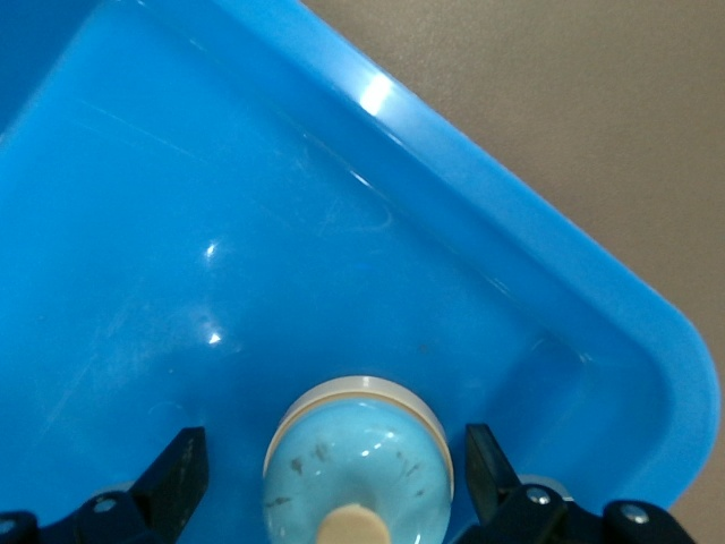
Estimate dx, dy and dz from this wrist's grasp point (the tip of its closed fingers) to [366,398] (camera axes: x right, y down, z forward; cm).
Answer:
(1.1, -2.1, -2.6)

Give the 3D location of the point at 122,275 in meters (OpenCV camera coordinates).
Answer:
(-0.087, 0.001, 0.156)

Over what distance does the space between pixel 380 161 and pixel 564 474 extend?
0.396ft

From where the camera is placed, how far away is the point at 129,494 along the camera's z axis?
0.360 feet

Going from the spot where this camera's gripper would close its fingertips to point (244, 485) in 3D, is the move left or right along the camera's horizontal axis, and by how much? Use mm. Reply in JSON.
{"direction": "left", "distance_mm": 34}

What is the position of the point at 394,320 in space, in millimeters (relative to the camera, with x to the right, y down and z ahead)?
(10, 16, 154)

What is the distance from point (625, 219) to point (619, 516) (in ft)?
0.33

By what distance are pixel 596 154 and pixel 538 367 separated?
0.253 feet

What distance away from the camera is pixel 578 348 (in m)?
0.15

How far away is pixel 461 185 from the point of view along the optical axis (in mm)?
125

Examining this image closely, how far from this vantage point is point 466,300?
15.1 cm

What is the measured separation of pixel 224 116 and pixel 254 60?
0.077 ft

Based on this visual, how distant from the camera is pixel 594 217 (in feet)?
0.50

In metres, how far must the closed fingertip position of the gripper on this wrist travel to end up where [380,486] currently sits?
0.05

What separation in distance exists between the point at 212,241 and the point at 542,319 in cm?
11.7

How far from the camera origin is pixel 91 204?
15.5 cm

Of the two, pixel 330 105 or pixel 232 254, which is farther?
pixel 232 254

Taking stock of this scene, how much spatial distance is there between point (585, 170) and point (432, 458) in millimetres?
110

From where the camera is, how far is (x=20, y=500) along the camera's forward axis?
6.29 inches

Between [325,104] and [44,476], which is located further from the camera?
[44,476]

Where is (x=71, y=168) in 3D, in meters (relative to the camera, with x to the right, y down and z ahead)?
(-0.104, -0.037, 0.154)

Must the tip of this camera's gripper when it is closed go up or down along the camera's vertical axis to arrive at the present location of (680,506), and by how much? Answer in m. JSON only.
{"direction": "down", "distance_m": 0.025}

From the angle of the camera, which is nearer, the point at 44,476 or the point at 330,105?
the point at 330,105

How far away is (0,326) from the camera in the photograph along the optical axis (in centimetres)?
15.6

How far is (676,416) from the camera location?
0.417 ft
